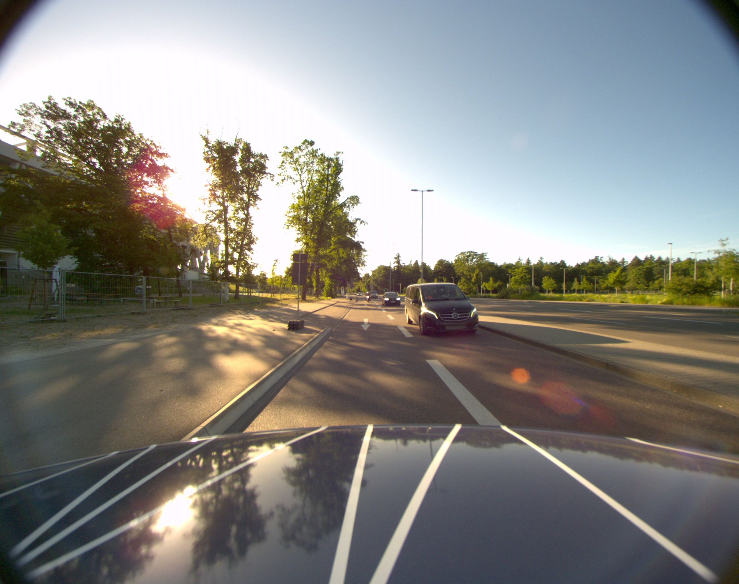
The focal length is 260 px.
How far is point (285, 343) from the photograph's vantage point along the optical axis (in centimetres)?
795

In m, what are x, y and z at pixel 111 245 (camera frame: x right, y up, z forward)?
(-24.56, 4.67, 24.57)

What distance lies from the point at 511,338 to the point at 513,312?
1143 centimetres

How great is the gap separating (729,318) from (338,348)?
64.4 feet

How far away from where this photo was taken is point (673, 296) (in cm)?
2184

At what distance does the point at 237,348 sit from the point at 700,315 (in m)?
23.1

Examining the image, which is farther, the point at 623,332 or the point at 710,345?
the point at 623,332

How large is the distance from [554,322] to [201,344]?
14.7 meters

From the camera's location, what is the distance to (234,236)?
1287 inches

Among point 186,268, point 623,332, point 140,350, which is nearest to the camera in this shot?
point 140,350

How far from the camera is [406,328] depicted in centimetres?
1169

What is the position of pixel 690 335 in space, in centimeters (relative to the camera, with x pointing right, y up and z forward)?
(1046, -133, 849)

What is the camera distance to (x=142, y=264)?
2719cm

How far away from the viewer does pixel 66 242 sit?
13.9 metres

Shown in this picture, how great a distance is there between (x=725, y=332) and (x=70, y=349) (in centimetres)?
1982

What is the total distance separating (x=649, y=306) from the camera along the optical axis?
20.4 meters

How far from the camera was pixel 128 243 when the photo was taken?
78.3 ft

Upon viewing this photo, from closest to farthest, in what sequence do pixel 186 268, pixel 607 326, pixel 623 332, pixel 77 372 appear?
pixel 77 372 → pixel 623 332 → pixel 607 326 → pixel 186 268

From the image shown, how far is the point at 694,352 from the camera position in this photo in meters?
6.22

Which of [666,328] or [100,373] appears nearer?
[100,373]

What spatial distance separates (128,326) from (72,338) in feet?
7.53

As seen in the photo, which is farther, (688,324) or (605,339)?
(688,324)

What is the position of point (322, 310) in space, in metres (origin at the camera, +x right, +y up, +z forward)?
(-4.05, -1.35, 21.72)
